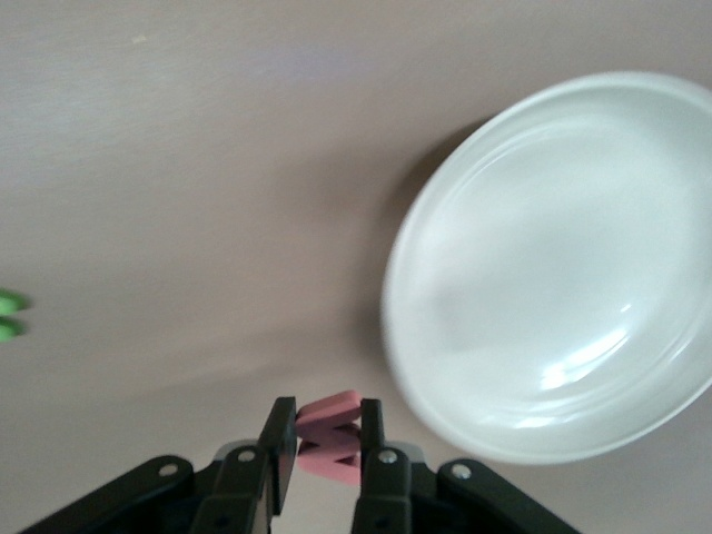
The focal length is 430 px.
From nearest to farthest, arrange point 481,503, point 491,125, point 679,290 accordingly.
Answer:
point 481,503
point 491,125
point 679,290

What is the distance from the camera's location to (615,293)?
0.234 meters

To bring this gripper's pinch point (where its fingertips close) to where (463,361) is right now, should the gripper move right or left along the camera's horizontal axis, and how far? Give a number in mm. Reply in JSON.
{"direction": "right", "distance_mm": 68}

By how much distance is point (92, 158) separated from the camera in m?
0.191

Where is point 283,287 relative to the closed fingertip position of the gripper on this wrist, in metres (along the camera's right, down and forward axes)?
(-0.028, -0.050, 0.055)

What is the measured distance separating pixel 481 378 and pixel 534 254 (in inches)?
2.93

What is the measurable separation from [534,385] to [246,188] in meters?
0.191

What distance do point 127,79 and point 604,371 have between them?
287 millimetres

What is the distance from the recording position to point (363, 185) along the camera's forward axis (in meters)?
0.207

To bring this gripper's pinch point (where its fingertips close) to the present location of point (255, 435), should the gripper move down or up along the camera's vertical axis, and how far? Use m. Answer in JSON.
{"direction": "down", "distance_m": 0.035}

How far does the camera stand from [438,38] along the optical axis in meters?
0.191

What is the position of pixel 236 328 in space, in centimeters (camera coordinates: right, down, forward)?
(-6.3, 3.1, 22.3)

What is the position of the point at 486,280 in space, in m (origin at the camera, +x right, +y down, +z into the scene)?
(0.066, 0.006, 0.223)

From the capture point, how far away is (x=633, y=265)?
0.754 ft

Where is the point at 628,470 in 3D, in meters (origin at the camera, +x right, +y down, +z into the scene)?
(0.177, 0.133, 0.281)

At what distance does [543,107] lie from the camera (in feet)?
0.612

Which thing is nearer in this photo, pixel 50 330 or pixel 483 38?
pixel 483 38

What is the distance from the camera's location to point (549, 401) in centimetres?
24.9

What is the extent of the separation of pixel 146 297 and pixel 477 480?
0.580ft

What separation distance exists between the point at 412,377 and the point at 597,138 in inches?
5.77

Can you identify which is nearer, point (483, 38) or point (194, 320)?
point (483, 38)

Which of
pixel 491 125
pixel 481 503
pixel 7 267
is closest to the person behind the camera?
pixel 481 503

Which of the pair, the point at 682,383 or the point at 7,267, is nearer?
the point at 7,267

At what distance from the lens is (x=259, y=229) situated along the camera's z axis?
209mm

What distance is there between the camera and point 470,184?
0.671ft

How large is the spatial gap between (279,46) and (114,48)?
0.227 feet

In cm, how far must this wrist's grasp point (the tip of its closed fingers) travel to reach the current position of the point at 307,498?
12.9
